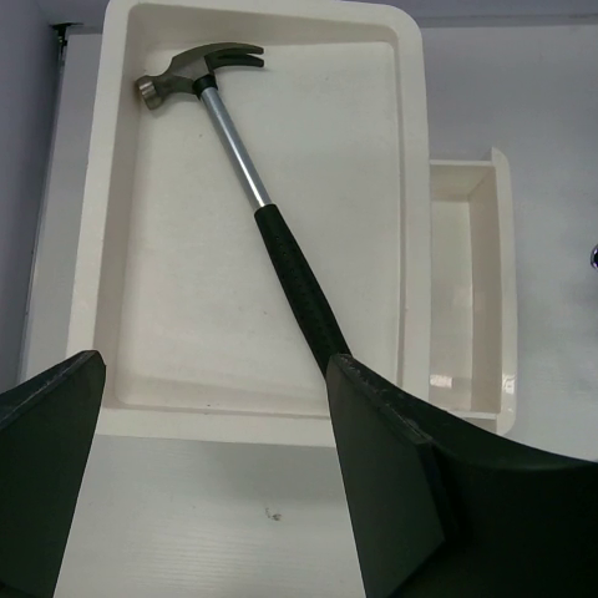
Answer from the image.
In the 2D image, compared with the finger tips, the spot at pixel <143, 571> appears lower.
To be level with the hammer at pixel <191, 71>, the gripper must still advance 0.22 meters.
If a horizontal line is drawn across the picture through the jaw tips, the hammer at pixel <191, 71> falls above it.
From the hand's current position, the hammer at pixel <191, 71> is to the left.
